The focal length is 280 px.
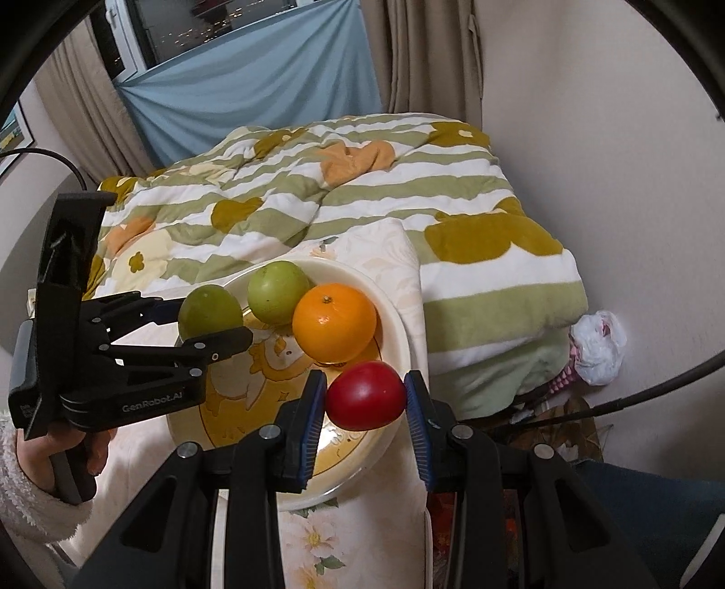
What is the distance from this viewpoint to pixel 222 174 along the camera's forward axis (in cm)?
81.6

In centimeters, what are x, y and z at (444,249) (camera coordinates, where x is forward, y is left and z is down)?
(40.5, -12.5, -9.2)

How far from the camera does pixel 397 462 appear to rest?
0.162 meters

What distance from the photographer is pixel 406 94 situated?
92.3cm

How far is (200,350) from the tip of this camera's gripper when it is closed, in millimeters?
96

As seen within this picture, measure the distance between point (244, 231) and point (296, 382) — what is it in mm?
438

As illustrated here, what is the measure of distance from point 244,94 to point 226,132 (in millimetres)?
236

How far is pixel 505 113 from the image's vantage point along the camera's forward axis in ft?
2.269

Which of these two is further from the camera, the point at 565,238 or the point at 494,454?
the point at 565,238

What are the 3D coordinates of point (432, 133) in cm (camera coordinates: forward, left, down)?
(73.0, -22.1, -55.4)

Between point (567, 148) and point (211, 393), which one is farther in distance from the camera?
point (567, 148)

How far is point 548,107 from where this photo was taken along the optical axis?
1.505ft

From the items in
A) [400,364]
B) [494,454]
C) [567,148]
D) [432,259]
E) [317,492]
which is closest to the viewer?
[494,454]

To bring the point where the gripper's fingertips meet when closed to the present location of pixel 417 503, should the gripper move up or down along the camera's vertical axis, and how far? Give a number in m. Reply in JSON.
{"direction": "down", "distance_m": 0.085}

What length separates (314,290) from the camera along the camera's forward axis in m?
0.193

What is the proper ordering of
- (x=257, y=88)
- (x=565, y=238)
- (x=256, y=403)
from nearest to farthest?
(x=256, y=403) → (x=565, y=238) → (x=257, y=88)

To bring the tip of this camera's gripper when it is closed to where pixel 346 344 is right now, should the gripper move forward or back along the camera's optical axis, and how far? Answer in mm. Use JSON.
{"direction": "forward", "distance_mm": 50}

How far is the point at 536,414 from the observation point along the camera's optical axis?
66.7 cm

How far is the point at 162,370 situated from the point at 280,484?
91 mm

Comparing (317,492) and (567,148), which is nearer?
(317,492)

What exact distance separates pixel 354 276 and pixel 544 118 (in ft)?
2.486

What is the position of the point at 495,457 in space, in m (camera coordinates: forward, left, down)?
(0.064, -0.037, 0.041)

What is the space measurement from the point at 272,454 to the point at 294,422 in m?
0.015

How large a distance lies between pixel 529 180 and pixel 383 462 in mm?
900

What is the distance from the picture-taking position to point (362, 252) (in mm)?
266

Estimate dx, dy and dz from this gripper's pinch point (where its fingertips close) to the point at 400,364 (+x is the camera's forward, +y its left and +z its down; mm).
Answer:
(44, -23, -2)

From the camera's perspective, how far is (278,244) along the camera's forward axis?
0.537 metres
